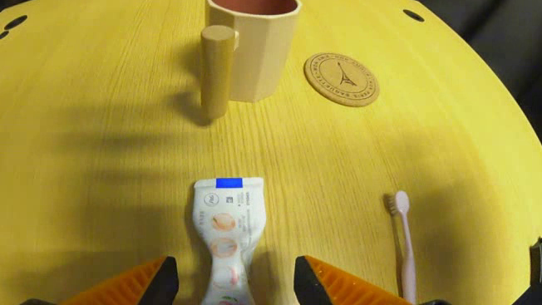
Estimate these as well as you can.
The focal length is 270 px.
Q: what depth is point (325, 228) at
Use centimetres.
A: ~19.4 cm
Q: Point (70, 198) and point (456, 186): distance in centimetres?
A: ~37.0 cm
Q: Okay, point (347, 103) versus point (299, 198): which one's closer to the camera?
A: Point (299, 198)
Q: Depth-wise, point (456, 186) or point (101, 146): which comes first?
A: Point (101, 146)
Q: How far off is point (430, 159) from whoever took this picture in centimetres?
A: ~25.1 cm
Q: what is distance of point (70, 198) to the camera
Use centimetres.
A: ~16.3 cm
